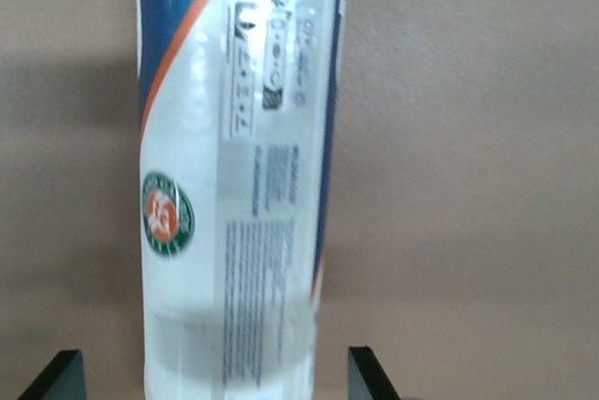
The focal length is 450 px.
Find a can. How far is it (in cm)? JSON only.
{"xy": [231, 179], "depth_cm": 13.4}
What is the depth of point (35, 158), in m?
0.209
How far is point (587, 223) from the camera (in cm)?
21.3
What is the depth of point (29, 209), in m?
0.216
